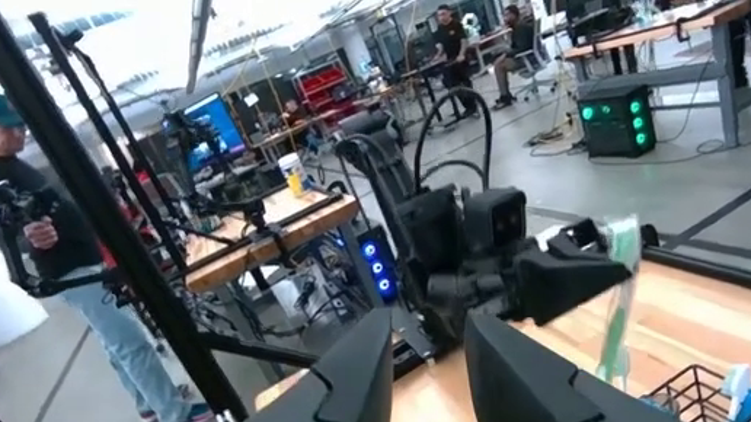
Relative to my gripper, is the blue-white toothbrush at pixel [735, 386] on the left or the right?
right
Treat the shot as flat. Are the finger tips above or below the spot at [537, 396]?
above
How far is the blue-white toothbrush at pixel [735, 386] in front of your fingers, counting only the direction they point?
about 24.9 centimeters
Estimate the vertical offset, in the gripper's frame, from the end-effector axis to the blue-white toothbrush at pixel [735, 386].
20.4 centimeters down
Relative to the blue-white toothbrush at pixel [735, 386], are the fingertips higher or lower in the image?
higher
